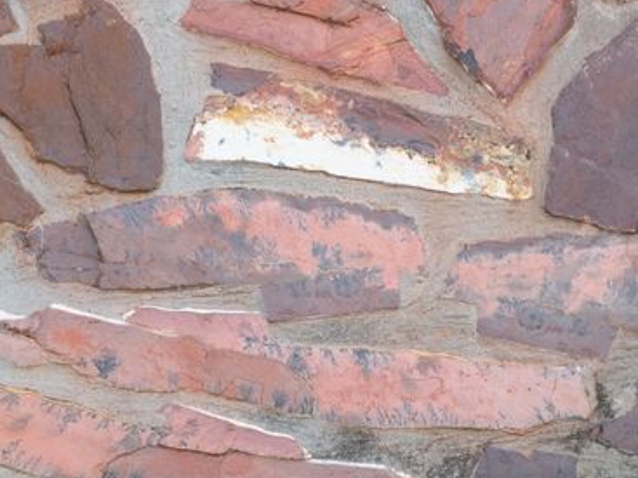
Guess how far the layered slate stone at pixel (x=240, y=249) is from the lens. 1.70 m
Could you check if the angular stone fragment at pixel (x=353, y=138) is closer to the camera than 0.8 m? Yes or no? No
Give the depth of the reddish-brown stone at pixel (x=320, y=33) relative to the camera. 1.69 m
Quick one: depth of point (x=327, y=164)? 1.70 m
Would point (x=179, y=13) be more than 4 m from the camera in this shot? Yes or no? No
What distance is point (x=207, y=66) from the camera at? 1.69 m
